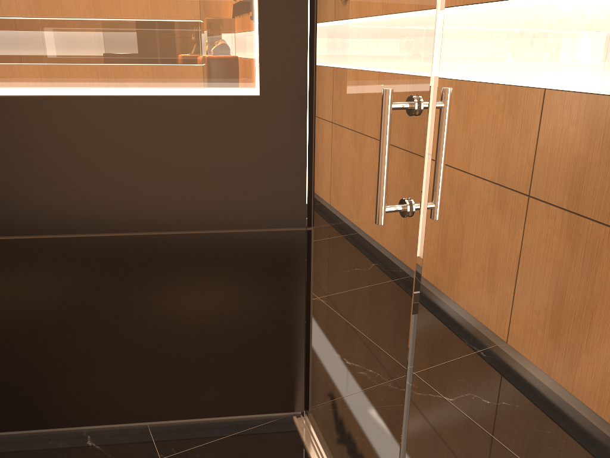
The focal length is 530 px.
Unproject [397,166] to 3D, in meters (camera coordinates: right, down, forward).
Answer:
(0.23, -0.15, 1.31)

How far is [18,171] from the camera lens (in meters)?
1.91

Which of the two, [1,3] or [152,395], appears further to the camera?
[152,395]

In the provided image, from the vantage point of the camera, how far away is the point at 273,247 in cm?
213

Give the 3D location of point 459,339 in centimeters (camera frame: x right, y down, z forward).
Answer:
(91, 65, 312)

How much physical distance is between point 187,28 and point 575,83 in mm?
1642

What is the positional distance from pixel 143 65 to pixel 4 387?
1.44 meters

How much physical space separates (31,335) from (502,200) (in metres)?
2.33

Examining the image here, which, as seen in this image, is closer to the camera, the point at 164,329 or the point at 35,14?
the point at 35,14

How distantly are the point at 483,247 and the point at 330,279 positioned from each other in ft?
4.81

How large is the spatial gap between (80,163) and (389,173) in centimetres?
119

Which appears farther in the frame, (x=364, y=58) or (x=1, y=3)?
(x=1, y=3)

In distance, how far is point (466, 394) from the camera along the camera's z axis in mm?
2620

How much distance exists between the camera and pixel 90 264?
2062 millimetres

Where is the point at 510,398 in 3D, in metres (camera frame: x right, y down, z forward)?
(1.01, 0.83, 2.59)

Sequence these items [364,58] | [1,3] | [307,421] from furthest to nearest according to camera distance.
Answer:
1. [307,421]
2. [1,3]
3. [364,58]

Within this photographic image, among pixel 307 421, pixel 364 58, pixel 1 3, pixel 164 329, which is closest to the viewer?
pixel 364 58

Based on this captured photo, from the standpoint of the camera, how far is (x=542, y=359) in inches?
103

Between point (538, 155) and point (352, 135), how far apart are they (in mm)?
1373

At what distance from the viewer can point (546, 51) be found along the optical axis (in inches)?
95.6

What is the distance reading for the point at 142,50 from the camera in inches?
72.4

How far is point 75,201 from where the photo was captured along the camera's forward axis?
198 cm

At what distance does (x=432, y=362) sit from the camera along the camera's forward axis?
2.89 metres
